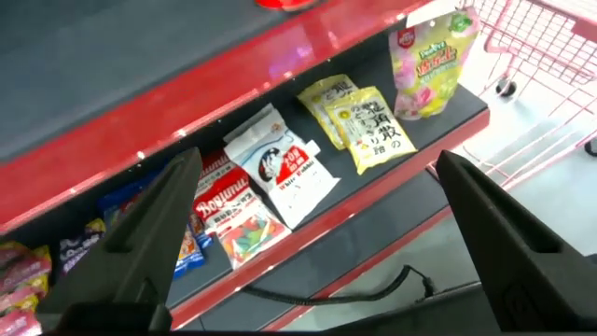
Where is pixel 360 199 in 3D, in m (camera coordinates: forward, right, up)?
(0.621, 0.125, -0.050)

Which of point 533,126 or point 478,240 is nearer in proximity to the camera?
point 478,240

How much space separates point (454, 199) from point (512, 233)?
0.03 metres

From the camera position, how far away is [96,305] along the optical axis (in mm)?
65

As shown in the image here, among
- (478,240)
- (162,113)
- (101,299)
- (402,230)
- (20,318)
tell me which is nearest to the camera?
(101,299)

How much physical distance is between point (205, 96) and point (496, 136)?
49.23 inches

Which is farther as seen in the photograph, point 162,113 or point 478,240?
point 162,113

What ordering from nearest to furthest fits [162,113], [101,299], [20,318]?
[101,299], [162,113], [20,318]

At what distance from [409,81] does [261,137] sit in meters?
0.31

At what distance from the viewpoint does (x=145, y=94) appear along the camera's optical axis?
0.22m

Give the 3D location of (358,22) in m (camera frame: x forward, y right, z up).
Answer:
(0.259, 0.051, 0.129)

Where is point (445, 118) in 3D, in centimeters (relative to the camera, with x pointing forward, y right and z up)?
(66.9, 32.1, 12.4)

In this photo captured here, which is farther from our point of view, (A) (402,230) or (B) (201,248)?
(A) (402,230)

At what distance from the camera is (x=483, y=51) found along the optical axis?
105.4 centimetres

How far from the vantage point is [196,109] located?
23.5 cm

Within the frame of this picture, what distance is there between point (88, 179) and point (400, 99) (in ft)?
1.89

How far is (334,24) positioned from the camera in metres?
0.25

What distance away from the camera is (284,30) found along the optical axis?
0.774 ft

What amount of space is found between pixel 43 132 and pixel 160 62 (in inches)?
3.67

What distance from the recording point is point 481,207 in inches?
3.71

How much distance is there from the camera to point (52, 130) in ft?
0.69

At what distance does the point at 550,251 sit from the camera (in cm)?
8.0

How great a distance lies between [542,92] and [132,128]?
1503 mm
